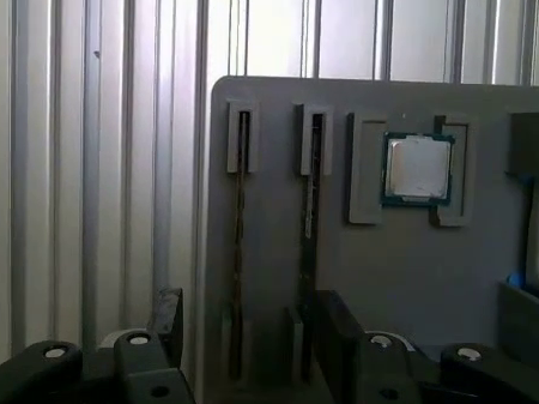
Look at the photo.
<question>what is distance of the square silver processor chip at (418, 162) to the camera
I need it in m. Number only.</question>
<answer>0.240</answer>
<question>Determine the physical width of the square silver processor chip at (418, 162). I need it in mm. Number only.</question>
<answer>33</answer>
